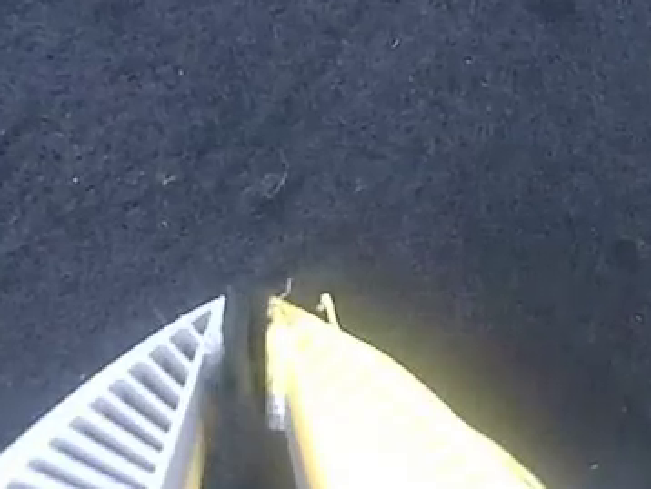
1. what depth is pixel (108,248) at
Measure in millimeters.
162 mm
2. So how far away from us is pixel (490,240) in this picture, in millimeters?
186 mm
3. Find the depth of pixel (188,211). Measure in millimeters.
168 mm
